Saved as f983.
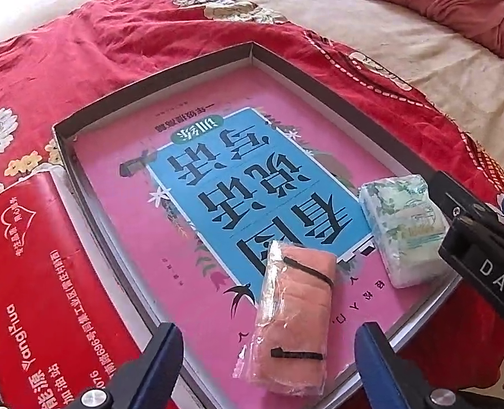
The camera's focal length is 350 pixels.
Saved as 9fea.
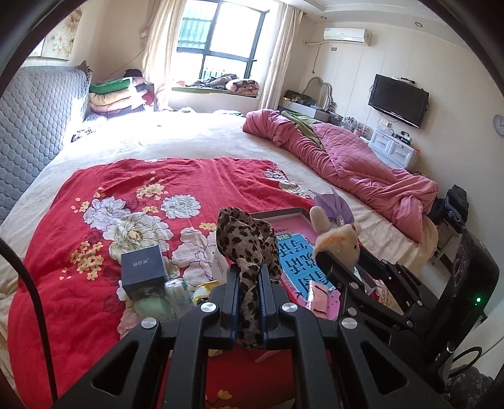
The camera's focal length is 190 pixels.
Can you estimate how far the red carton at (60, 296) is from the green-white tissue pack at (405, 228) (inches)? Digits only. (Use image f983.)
8.1

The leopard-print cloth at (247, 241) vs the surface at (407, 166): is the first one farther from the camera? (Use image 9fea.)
no

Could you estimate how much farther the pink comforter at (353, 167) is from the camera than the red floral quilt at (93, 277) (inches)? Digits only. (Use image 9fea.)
21.2

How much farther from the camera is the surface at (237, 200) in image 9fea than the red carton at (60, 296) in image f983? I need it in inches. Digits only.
16.6

